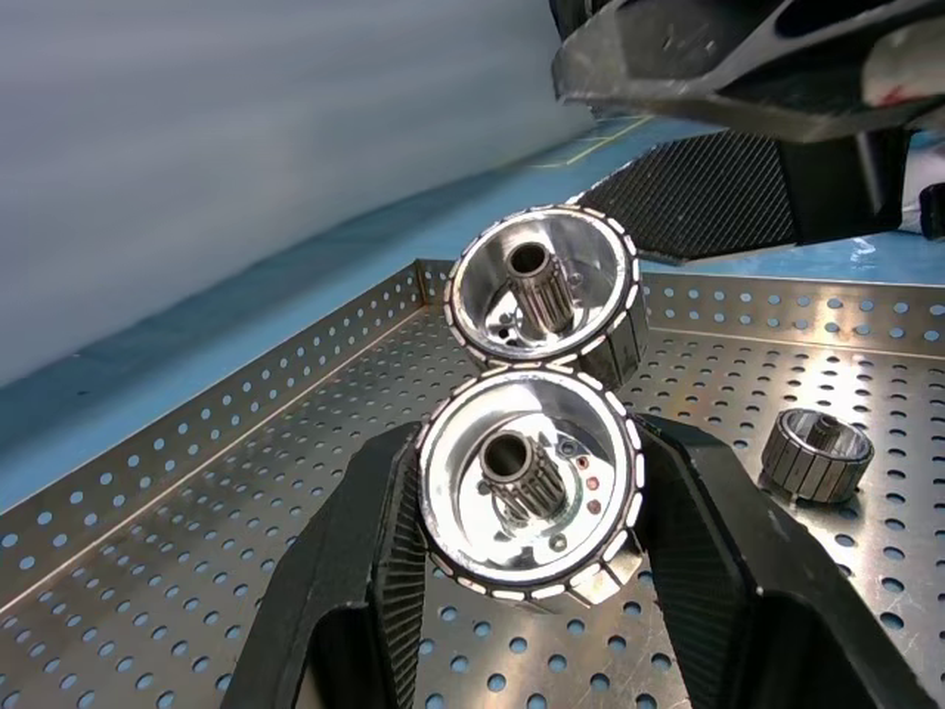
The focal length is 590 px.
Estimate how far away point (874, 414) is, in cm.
27.7
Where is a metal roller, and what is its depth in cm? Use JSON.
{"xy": [547, 288], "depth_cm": 9.9}
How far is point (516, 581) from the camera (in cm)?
7.9
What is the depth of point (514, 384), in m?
0.093
